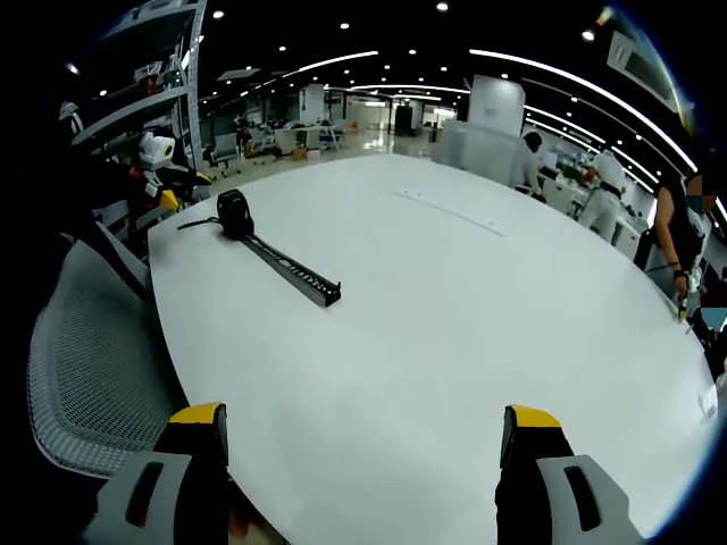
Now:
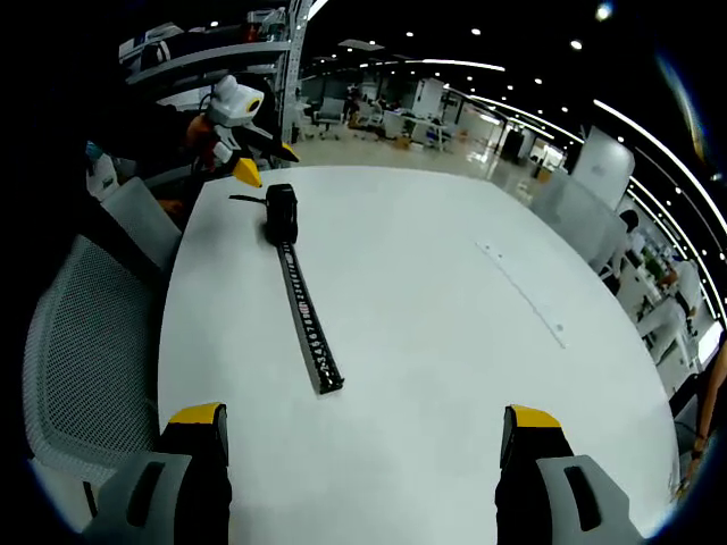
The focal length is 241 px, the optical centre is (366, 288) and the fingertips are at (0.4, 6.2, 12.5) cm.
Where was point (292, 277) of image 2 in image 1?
[265, 251]
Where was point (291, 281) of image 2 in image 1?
[266, 253]
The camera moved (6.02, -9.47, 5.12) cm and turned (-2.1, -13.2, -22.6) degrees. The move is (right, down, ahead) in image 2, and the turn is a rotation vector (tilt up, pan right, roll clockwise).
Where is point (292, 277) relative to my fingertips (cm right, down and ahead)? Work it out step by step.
Same point in image 1: (265, 251)
Lens distortion: too large to triangulate
Depth by eye ≈ 31.5 cm
Right of the camera ≈ -10.1 cm
Down from the camera ≈ -1.5 cm
Offset = (right, down, depth) - fingertips = (-10.1, -1.5, 31.5) - (0.4, 6.2, 12.5) = (-10.5, -7.7, 19.0) cm
If I closed now, would that point be between the fingertips? no
